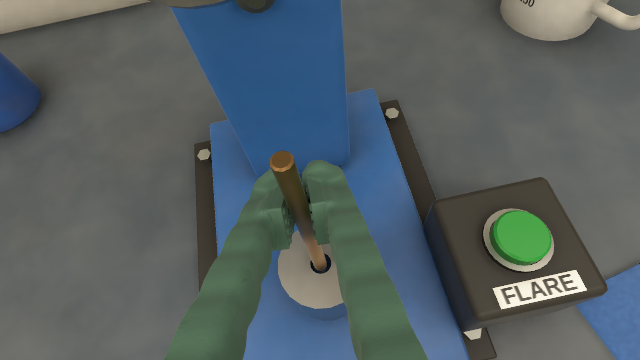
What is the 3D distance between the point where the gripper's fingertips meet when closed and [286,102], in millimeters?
77

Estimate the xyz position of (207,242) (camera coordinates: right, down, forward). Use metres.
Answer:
(-0.097, 0.054, 0.319)

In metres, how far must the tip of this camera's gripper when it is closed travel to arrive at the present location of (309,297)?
0.076

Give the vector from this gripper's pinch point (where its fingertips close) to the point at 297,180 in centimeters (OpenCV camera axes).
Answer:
(0.1, -0.5, -4.8)

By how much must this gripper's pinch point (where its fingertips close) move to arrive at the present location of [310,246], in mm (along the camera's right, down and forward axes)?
(4, 28, 9)

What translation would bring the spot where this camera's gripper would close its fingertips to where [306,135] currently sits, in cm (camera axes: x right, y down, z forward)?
(-0.1, -3.6, 8.9)

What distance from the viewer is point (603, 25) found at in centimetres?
39.7

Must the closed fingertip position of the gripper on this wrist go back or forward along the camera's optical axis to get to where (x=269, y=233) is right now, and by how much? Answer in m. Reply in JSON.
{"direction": "back", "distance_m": 0.037}

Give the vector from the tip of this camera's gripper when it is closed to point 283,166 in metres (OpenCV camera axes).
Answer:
(-0.003, -0.009, -0.058)

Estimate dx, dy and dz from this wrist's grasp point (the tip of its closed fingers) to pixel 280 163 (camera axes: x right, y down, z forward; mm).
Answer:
(-4, -10, -57)

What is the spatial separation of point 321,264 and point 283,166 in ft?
0.367

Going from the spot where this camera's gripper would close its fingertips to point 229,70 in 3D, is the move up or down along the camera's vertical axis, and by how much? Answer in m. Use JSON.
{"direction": "up", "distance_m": 0.063}

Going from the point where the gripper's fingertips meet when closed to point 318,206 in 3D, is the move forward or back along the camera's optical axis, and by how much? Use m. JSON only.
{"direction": "back", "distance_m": 0.037}

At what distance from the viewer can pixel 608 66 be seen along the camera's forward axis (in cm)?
37.1

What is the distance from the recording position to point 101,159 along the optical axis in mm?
380

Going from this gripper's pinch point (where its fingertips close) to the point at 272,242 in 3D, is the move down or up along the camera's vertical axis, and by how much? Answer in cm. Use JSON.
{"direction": "down", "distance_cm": 1.9}

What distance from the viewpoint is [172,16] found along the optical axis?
18.83 inches

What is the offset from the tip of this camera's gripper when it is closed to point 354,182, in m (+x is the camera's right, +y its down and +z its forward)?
(0.037, -0.003, 0.131)
